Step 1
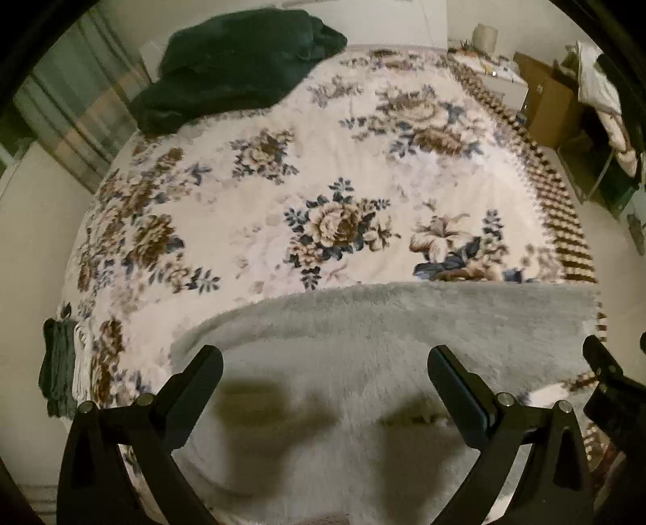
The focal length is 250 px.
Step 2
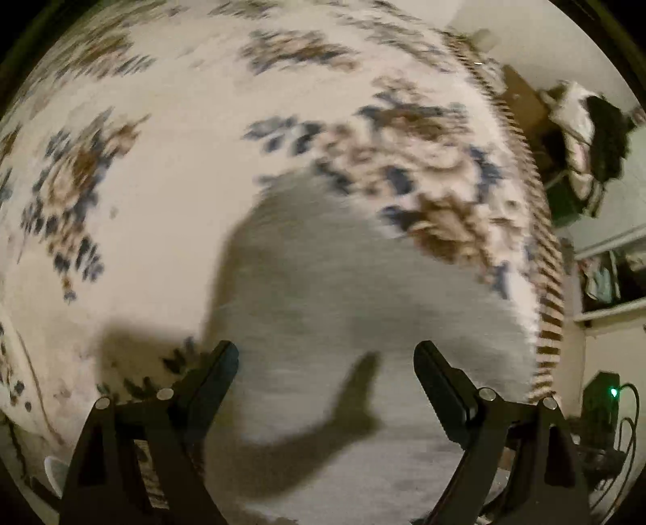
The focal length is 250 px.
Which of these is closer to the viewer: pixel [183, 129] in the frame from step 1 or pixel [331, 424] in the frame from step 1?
Pixel [331, 424] in the frame from step 1 is in front.
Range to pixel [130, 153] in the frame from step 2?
I'd say 17.8 cm.
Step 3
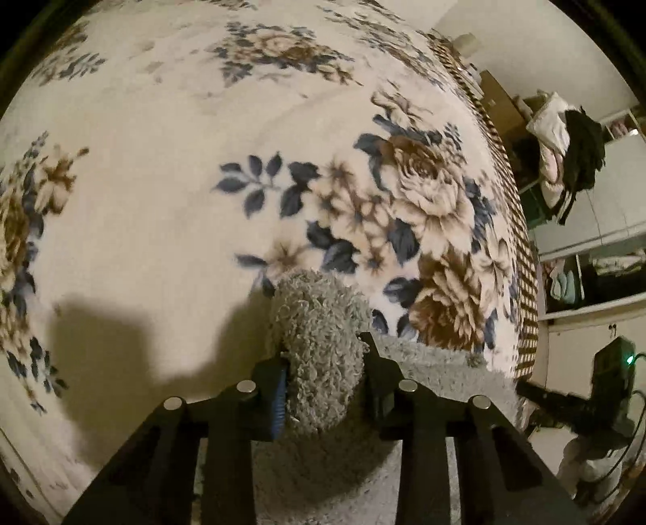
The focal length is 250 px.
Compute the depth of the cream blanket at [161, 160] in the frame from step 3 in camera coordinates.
14.5 cm, roughly.
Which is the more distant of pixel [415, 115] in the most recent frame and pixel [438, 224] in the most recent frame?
Pixel [415, 115] in the most recent frame is the farther one.
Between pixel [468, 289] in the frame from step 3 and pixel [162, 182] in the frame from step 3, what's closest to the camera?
Pretty sure it's pixel [162, 182] in the frame from step 3.
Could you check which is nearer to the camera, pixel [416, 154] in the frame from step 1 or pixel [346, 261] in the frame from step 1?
The closer one is pixel [346, 261] in the frame from step 1.
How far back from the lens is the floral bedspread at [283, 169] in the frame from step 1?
The depth is 55.1 cm.
